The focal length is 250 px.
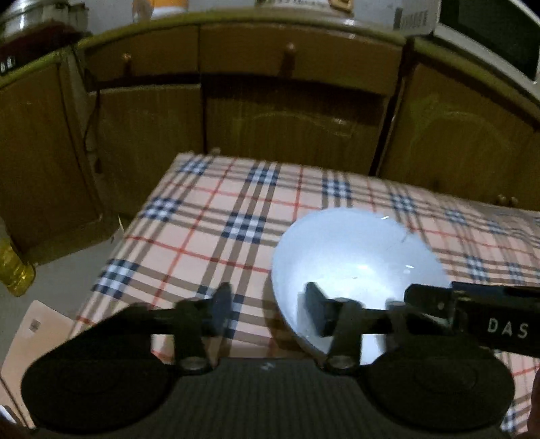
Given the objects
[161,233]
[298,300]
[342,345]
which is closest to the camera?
[342,345]

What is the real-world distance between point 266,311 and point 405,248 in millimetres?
126

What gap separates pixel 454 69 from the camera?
0.307 m

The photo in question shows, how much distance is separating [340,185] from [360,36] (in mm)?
281

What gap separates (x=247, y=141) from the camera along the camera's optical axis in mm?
528

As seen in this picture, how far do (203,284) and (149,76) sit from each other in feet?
1.662

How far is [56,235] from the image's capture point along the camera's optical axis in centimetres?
66.1

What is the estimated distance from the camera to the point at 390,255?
19.2 cm

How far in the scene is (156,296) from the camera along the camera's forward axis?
19.5cm

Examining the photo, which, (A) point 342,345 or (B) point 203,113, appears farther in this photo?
(B) point 203,113

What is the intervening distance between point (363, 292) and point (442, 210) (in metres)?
0.246

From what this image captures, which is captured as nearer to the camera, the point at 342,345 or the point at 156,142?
the point at 342,345

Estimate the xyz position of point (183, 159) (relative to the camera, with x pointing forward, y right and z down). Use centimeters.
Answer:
(36.7, -13.3, -11.0)

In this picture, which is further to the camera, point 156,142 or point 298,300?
point 156,142

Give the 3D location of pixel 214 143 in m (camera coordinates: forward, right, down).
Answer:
(0.545, -0.126, -0.200)

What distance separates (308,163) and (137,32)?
0.502 metres

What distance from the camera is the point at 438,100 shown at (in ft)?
1.192

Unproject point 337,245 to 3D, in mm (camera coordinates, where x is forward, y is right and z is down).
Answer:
(199, 55, 12)

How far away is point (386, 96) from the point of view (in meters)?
0.389

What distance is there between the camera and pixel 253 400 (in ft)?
0.153

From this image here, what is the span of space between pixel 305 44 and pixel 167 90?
30.9 centimetres

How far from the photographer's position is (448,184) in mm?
470

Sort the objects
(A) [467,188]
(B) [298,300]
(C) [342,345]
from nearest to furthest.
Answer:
(C) [342,345] < (B) [298,300] < (A) [467,188]
